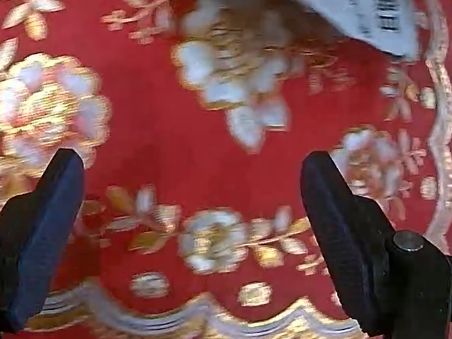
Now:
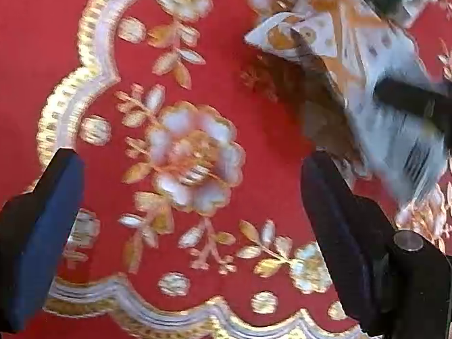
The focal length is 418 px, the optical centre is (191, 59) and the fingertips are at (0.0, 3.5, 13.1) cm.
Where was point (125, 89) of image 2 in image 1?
out of view
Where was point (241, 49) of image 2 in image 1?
out of view
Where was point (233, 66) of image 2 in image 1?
[97, 9]
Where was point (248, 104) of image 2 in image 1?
[114, 49]
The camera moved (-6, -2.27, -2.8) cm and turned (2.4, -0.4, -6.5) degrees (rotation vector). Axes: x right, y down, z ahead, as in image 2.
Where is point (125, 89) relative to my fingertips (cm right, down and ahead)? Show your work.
Match in image 1: out of view, so can't triangulate
Depth by eye ~ 19.1 cm
Right of the camera = (x - centre x) * depth / focal length = (125 - 191) * 19.1 / 418 = -3.0 cm
Down from the camera = (y - centre y) * depth / focal length = (89 - 59) * 19.1 / 418 = 1.4 cm
Offset = (right, down, depth) - fingertips = (-3.0, 1.4, 19.1) - (0.0, 3.5, 13.1) = (-3.0, -2.1, 6.0) cm
Is that point where the fingertips would close? no
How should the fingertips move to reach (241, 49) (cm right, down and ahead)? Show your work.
Match in image 1: out of view, so can't triangulate
Depth by eye ~ 21.6 cm
Right of the camera = (x - centre x) * depth / focal length = (241 - 191) * 21.6 / 418 = 2.6 cm
Down from the camera = (y - centre y) * depth / focal length = (49 - 59) * 21.6 / 418 = -0.5 cm
Offset = (right, down, depth) - fingertips = (2.6, -0.5, 21.6) - (0.0, 3.5, 13.1) = (2.6, -4.0, 8.5) cm
Is that point where the fingertips would close? no
